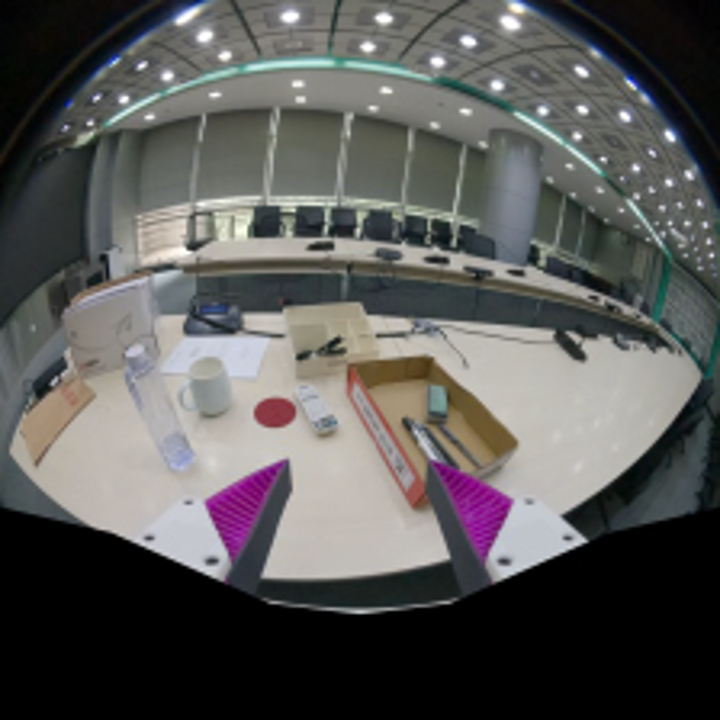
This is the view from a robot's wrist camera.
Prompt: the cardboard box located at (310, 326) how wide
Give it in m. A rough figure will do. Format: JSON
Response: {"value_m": 0.23}

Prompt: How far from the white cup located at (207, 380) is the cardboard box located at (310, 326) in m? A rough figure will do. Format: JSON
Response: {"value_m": 0.32}

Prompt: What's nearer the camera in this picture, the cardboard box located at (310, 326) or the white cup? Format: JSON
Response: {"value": "white cup"}

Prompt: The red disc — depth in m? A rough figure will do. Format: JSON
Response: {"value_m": 0.57}

